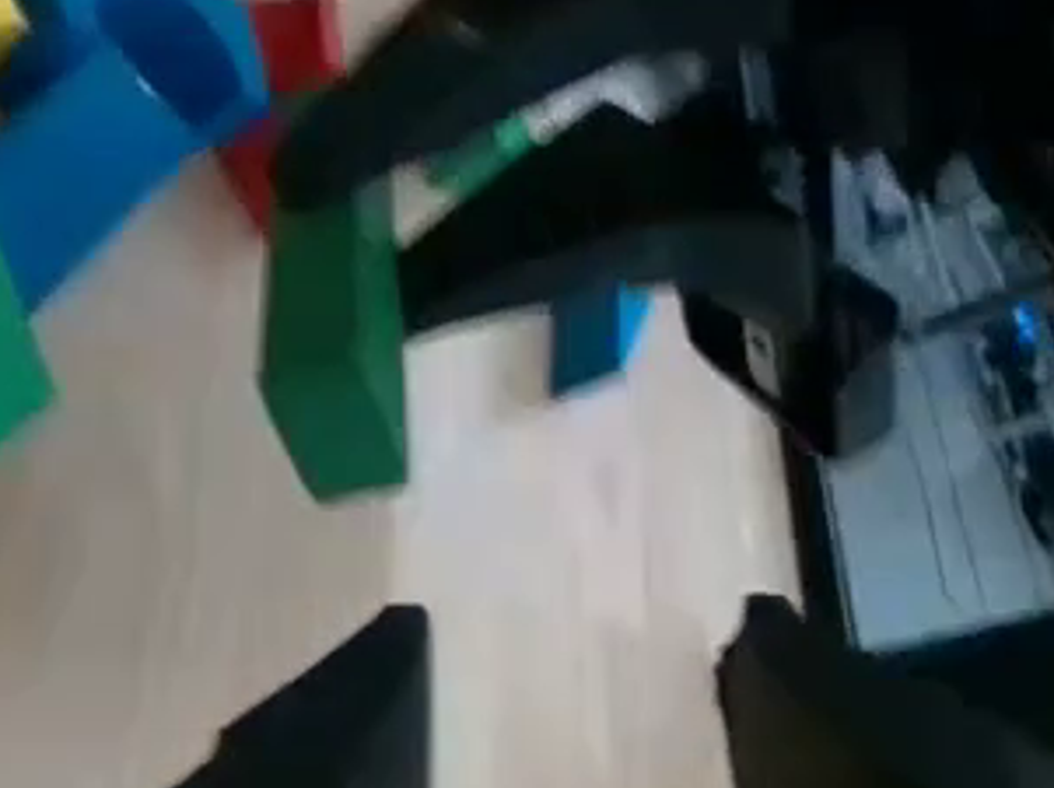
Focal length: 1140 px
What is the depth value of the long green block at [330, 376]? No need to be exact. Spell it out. Fifteen centimetres
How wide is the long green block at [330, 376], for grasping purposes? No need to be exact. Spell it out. Two centimetres
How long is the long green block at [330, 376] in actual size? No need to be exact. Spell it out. Four centimetres
